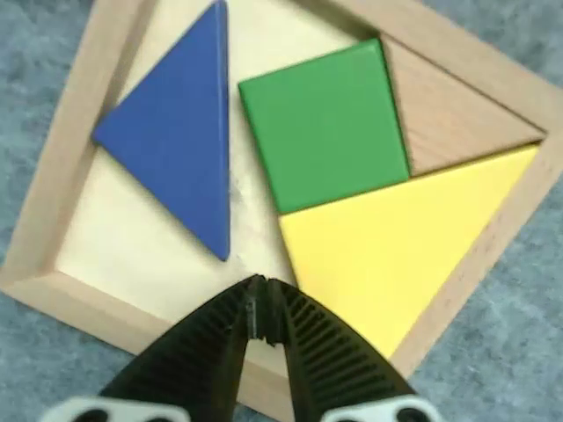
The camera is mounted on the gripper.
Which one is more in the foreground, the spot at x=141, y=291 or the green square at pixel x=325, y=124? the green square at pixel x=325, y=124
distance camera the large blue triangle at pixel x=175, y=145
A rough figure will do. approx. 10 centimetres
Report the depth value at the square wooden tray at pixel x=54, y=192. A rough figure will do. approx. 11 centimetres
